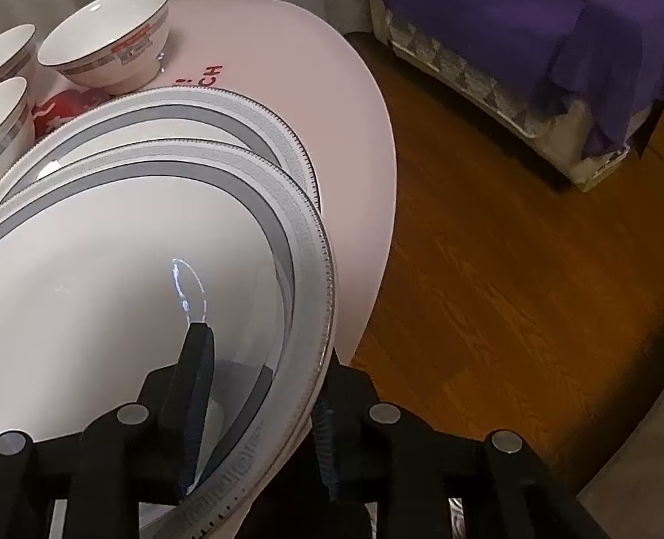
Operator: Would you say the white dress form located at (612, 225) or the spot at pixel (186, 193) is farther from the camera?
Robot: No white dress form visible.
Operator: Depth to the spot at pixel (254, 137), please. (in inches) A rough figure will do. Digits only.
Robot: 7
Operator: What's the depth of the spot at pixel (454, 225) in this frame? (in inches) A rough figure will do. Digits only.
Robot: 40
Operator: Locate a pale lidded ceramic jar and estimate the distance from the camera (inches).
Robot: Not visible.
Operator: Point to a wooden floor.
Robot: (516, 259)
